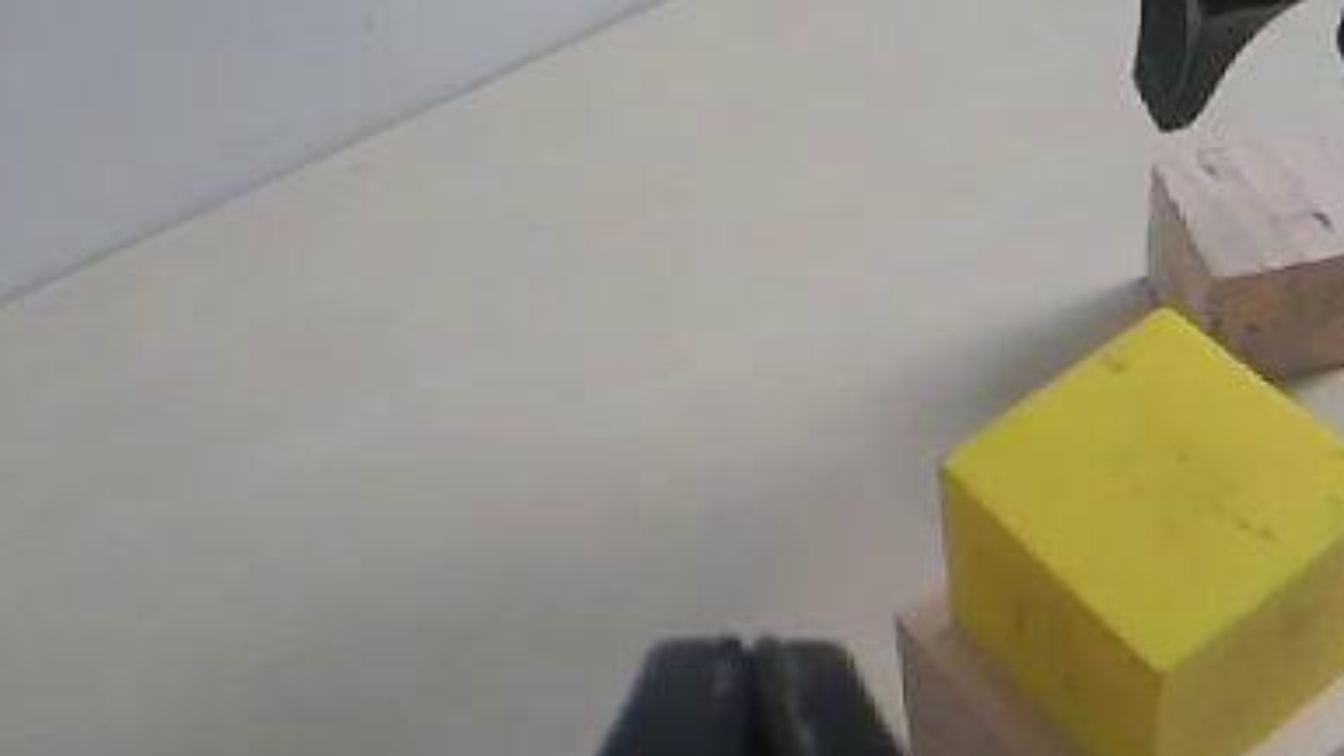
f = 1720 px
If air were blown at the small cube seen at (1261, 239) from the outside inward toward the photo's middle, which way would the small cube seen at (1261, 239) be pushed, left or right? -> left
With focus locked on the yellow cube seen at (1167, 544), does the small cube seen at (1261, 239) sit behind the focus or in front of the focus? -> behind the focus
